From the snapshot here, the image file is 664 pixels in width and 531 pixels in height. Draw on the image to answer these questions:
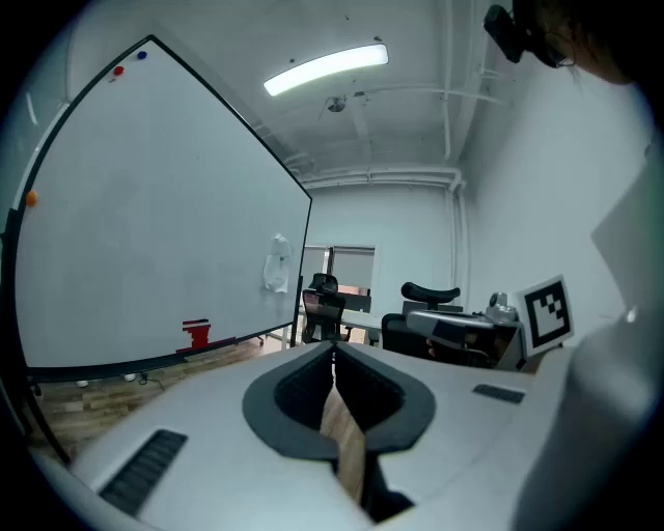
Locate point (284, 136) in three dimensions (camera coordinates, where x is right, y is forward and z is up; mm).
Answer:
(-843, 2292, 2318)

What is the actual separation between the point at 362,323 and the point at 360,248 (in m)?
1.273

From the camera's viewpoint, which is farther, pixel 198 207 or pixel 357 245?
pixel 357 245

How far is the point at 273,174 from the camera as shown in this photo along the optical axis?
0.696 m

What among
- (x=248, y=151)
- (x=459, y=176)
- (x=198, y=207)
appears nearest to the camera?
(x=198, y=207)

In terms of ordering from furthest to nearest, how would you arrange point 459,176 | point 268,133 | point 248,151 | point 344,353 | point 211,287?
point 268,133 → point 459,176 → point 248,151 → point 211,287 → point 344,353

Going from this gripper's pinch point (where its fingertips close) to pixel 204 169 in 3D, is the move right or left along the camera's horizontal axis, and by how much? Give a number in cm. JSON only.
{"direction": "left", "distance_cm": 42.1}

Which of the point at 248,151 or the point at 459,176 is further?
the point at 459,176

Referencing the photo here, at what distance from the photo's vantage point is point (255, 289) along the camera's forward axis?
0.673m

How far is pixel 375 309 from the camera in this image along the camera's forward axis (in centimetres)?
225.4

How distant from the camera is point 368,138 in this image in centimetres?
216.6

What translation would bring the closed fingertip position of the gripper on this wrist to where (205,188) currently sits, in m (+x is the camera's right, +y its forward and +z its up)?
(-0.418, 0.291, 0.305)

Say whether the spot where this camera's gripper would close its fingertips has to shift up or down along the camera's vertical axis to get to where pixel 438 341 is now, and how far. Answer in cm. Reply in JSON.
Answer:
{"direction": "down", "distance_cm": 3.5}

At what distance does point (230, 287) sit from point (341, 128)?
2814 millimetres

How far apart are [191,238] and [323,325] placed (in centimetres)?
153.2

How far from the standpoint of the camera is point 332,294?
63.85 inches

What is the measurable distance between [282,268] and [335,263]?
6.297 feet

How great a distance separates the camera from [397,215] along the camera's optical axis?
91.73 inches

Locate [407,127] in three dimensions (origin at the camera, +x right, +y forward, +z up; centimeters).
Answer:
(114.6, 178.8, 210.3)

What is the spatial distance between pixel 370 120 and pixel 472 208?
6.743 ft

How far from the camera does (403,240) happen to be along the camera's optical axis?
7.391 ft

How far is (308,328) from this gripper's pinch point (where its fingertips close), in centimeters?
179.6

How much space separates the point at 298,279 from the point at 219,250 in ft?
1.967

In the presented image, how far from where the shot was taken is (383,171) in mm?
2083

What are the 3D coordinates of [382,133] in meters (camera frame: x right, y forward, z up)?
(0.811, 2.018, 2.121)

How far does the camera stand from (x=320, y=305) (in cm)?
170.3

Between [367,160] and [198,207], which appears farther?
[367,160]
